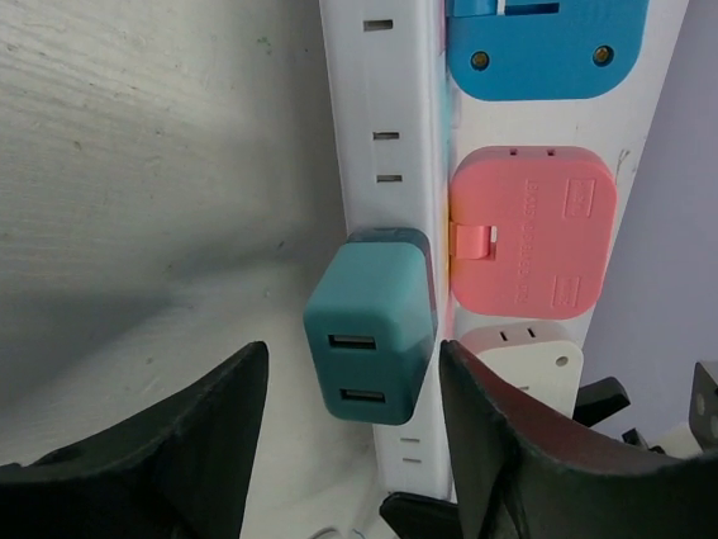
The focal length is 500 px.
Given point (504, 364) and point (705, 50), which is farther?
point (705, 50)

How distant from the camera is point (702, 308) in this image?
23.50 inches

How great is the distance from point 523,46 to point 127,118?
0.362 ft

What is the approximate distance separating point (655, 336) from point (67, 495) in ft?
2.343

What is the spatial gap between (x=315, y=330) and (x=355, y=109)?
63 millimetres

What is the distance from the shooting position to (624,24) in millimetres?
126

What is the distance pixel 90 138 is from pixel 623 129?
52.3 cm

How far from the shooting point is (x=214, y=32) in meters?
0.145

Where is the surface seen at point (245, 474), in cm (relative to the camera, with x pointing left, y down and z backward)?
(2.7, 4.9, -11.9)

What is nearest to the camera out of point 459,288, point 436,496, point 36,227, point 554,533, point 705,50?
point 554,533

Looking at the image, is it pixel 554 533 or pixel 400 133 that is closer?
pixel 554 533

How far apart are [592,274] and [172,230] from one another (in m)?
0.136

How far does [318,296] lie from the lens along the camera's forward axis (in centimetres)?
12.7

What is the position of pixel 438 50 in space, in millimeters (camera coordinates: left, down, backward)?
(-22, -60, -132)

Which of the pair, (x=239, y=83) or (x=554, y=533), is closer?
(x=554, y=533)

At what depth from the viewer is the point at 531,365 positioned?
0.714ft

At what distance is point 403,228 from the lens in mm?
152

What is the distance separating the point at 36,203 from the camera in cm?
12.3

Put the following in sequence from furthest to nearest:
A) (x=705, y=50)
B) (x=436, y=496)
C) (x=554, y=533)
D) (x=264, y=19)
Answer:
(x=705, y=50) → (x=436, y=496) → (x=264, y=19) → (x=554, y=533)

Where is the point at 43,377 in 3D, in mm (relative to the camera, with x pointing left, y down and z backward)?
(85, 29, -136)

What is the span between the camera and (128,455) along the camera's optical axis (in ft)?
0.243

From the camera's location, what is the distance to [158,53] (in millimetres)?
135

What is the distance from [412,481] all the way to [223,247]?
0.130 meters
